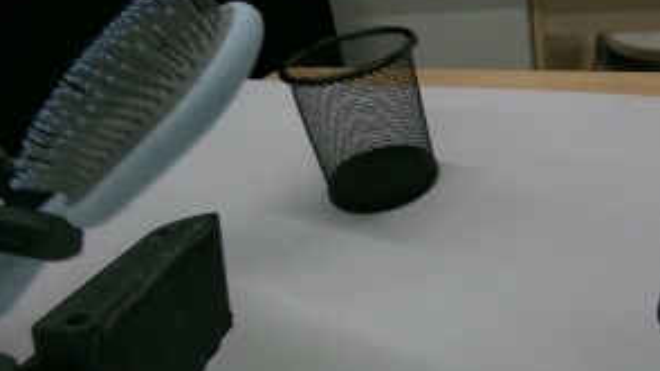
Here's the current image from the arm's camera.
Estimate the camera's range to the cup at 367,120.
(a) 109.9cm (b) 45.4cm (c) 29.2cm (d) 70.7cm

(c) 29.2cm

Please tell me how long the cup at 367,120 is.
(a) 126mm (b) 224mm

(a) 126mm

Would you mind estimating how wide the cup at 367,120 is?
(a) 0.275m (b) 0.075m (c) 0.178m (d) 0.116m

(b) 0.075m

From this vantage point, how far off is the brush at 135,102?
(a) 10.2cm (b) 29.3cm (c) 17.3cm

(c) 17.3cm

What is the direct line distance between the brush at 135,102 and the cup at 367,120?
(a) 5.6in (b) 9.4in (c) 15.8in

(a) 5.6in

